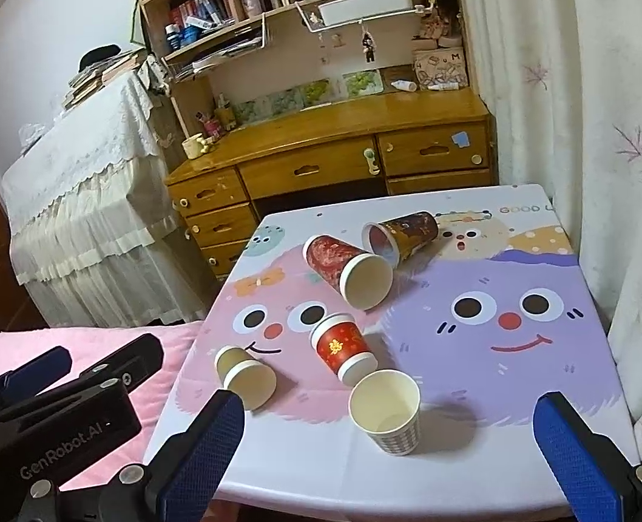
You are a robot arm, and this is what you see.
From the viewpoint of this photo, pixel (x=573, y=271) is 59.7 cm away.
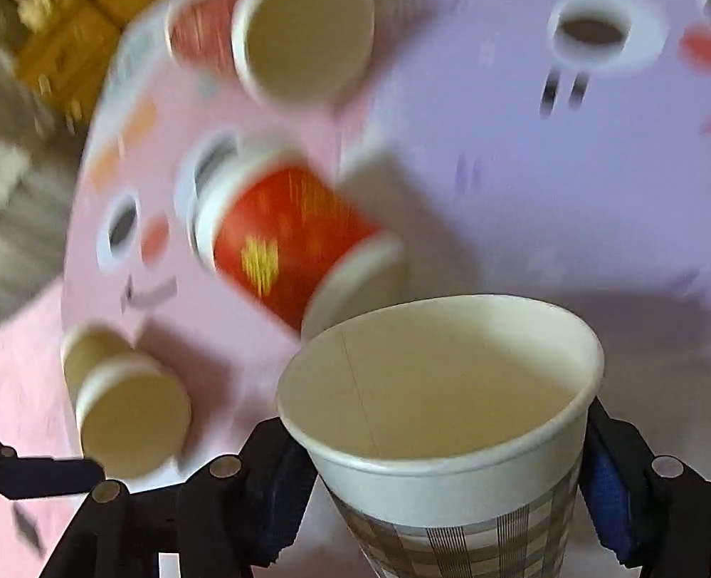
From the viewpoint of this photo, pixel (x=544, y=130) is 18.2 cm away.
